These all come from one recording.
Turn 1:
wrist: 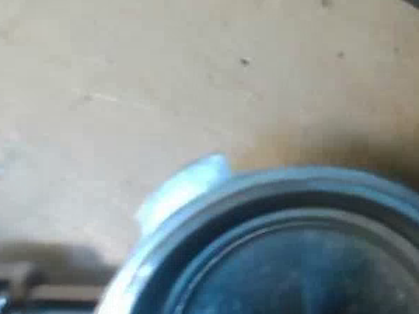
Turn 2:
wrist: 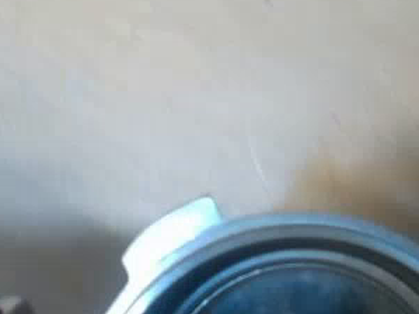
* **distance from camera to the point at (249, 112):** 18.5 cm
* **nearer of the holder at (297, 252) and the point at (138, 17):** the holder at (297, 252)
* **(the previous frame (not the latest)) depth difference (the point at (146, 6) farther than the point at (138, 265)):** 4.4 cm
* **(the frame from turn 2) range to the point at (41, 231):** 19.7 cm
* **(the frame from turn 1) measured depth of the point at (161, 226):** 11.8 cm
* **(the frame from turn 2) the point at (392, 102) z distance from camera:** 17.8 cm
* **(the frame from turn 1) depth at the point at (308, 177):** 11.6 cm
